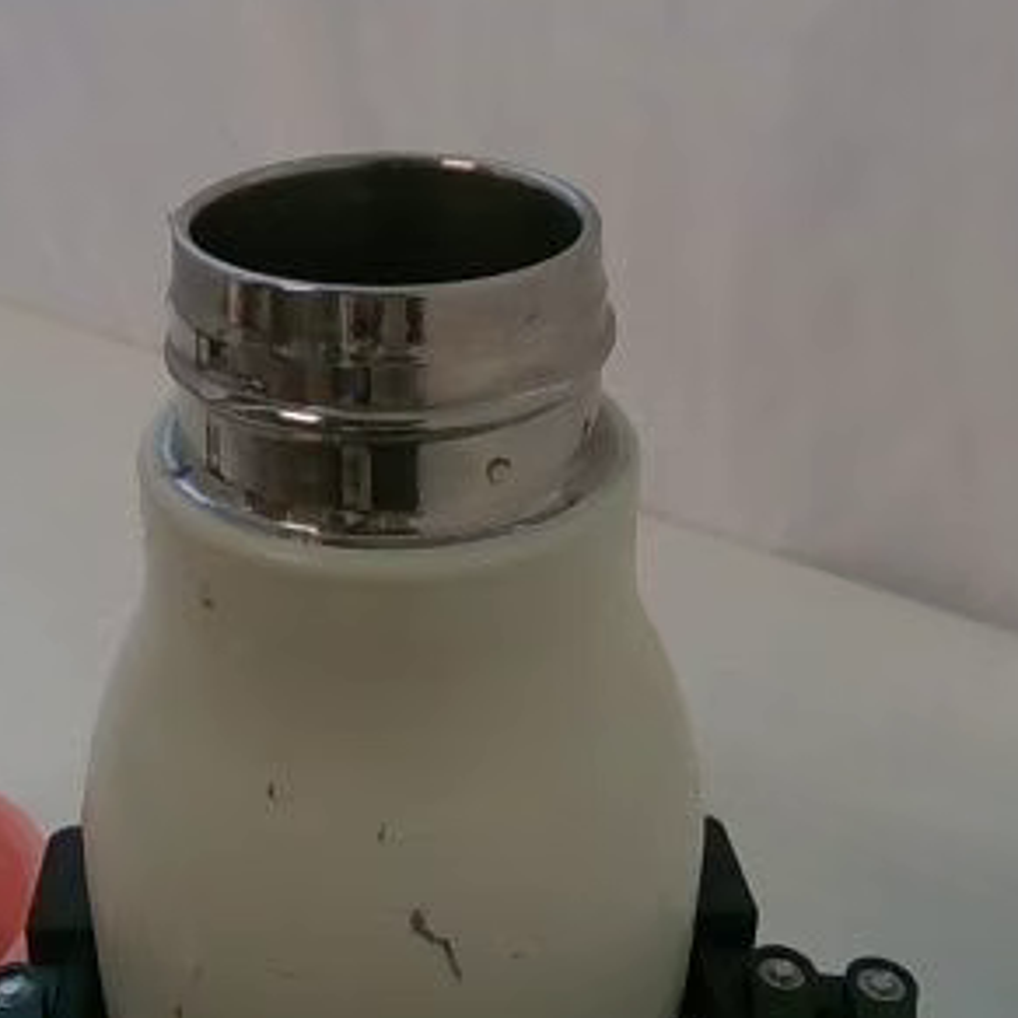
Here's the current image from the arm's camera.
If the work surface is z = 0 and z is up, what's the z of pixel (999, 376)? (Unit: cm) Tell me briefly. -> Relative to the work surface, the height of pixel (999, 376) is 9.3 centimetres.
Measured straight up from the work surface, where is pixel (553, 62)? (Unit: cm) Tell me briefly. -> Relative to the work surface, the height of pixel (553, 62) is 17.1 centimetres.
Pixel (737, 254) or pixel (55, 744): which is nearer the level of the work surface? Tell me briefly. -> Of pixel (737, 254) and pixel (55, 744), pixel (55, 744) is lower.
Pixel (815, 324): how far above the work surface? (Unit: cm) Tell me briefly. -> Measured up from the work surface, pixel (815, 324) is at 9.6 centimetres.
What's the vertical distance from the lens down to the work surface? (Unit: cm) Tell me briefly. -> The camera is 26.9 centimetres above the work surface.
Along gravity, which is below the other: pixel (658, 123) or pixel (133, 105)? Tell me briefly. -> Of pixel (658, 123) and pixel (133, 105), pixel (133, 105) is lower.
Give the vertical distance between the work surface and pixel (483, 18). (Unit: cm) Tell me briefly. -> Relative to the work surface, the height of pixel (483, 18) is 18.3 centimetres.
